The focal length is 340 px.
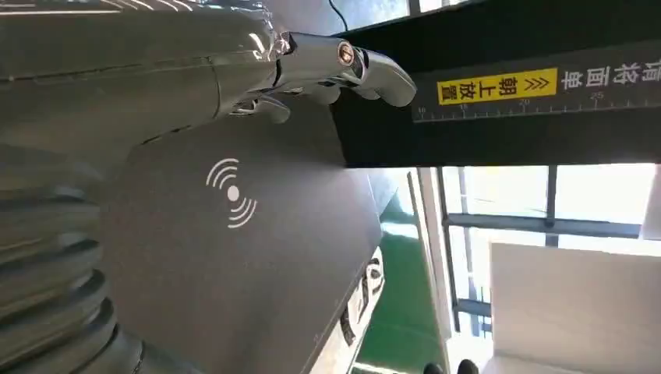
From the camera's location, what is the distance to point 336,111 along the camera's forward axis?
1.336 feet

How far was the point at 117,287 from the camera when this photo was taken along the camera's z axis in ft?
0.624

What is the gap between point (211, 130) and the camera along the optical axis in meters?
0.264

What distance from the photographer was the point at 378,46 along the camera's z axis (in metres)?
0.348

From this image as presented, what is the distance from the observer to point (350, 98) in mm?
389

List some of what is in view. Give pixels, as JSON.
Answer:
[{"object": "parcel", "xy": [361, 299]}]
